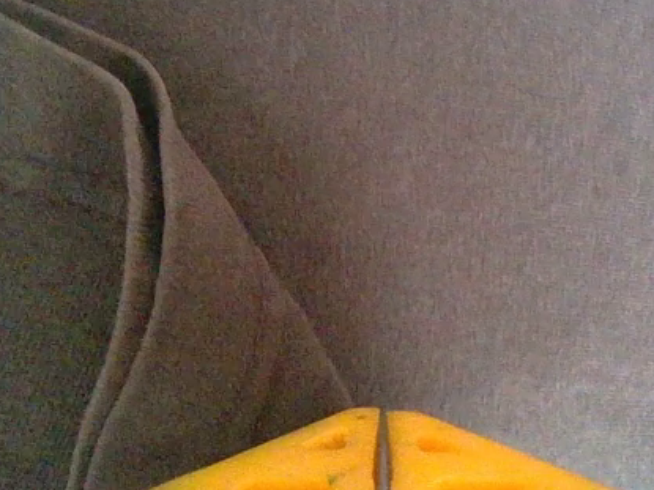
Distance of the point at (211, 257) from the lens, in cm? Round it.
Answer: About 10 cm
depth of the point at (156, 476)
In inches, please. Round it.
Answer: About 4 in
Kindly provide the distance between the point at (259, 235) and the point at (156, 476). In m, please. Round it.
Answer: About 0.04 m
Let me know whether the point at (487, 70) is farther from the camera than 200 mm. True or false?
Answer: False
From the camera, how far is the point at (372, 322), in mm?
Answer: About 107 mm
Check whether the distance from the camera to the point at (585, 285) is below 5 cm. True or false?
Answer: False
